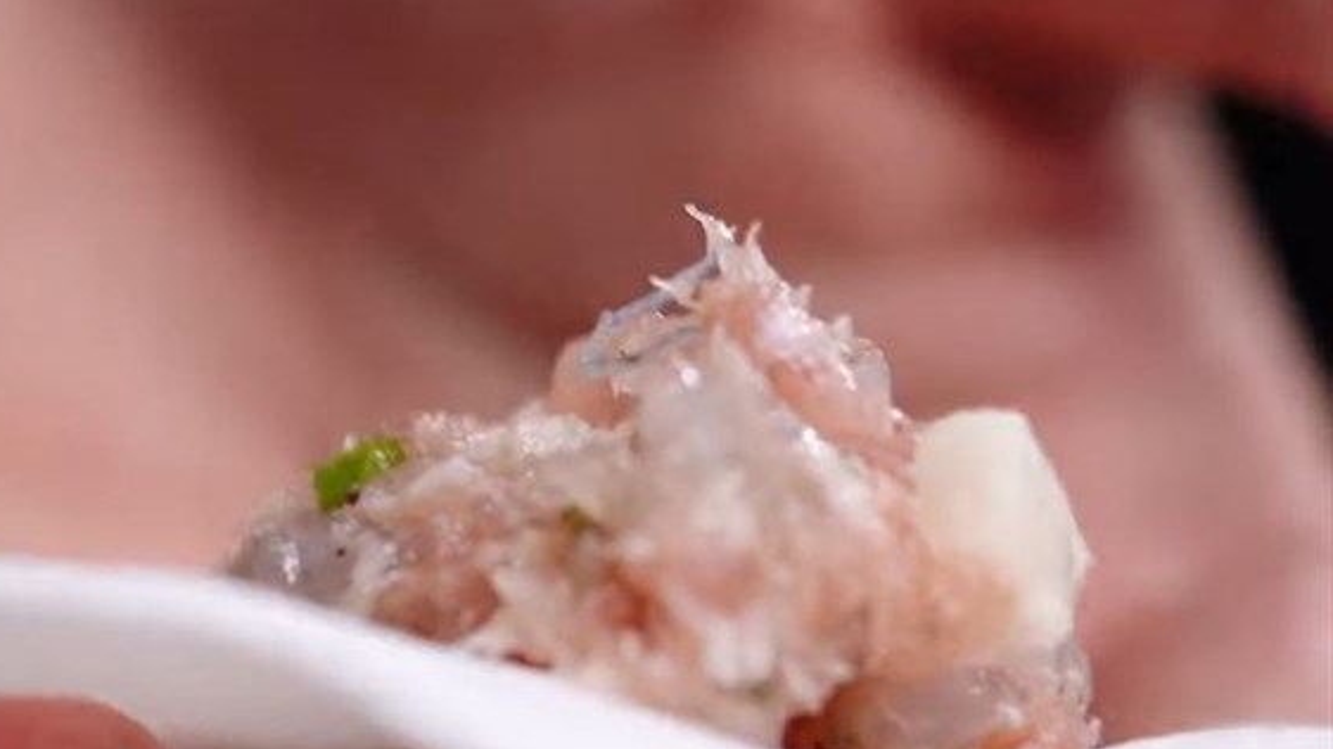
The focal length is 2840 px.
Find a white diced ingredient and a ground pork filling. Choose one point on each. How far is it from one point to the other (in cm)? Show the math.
White diced ingredient: pixel (1004, 515), depth ≈ 13.0 cm
Ground pork filling: pixel (726, 534), depth ≈ 12.4 cm
Offset in the image plane ≈ 1.3 cm
Depth offset = 13.0 − 12.4 = 0.6 cm
Distance = √(offset in the image plane² + depth offset²) = √(1.3² + 0.6²) = 1.4 cm
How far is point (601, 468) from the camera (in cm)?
12.8
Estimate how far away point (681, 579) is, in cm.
12.4
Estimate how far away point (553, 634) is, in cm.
12.5
